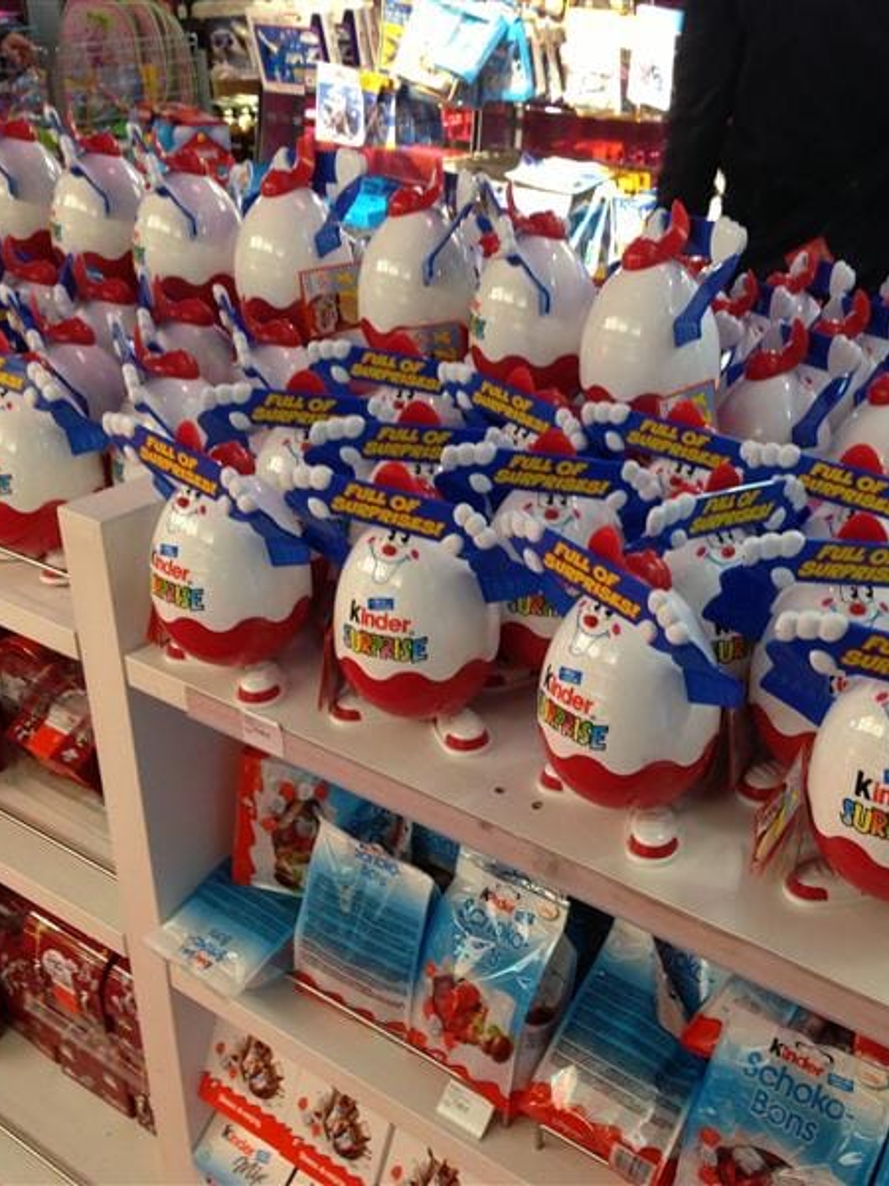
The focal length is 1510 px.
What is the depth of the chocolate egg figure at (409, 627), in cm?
111.2
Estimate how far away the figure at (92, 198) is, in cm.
183.7
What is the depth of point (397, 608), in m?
1.049
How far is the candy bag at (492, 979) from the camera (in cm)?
126.1
